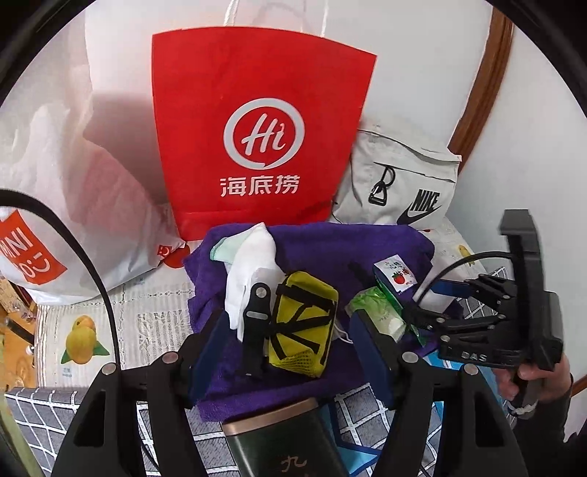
Pixel x=431, y=198 lies at roughly 35.5 centimetres from the camera.
The real-world distance between pixel x=223, y=332 and pixel x=431, y=198 is approximately 41.9 centimetres.
The estimated depth of pixel x=478, y=272 from the camera is 37.9 centimetres.
